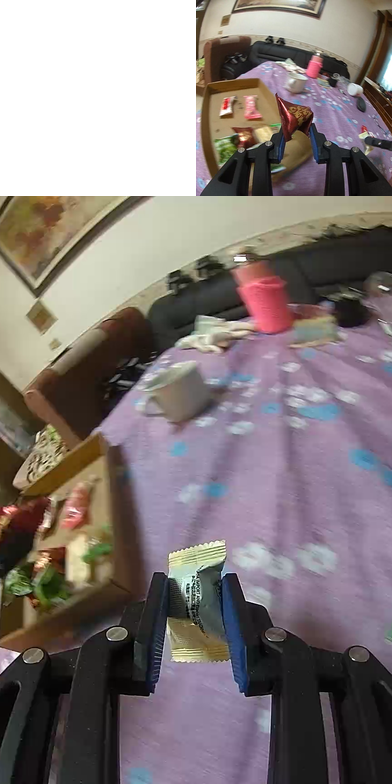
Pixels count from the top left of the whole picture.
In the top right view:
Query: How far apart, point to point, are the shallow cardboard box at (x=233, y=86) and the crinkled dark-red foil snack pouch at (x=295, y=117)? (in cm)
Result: 28.3
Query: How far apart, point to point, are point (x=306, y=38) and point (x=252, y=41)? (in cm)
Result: 104.9
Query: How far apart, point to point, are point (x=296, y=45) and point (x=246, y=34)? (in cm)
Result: 106.6
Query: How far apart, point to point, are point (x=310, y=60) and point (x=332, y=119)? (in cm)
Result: 133.7
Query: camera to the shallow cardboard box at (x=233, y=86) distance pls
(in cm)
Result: 27.0
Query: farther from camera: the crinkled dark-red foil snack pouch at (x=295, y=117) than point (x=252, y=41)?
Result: No.
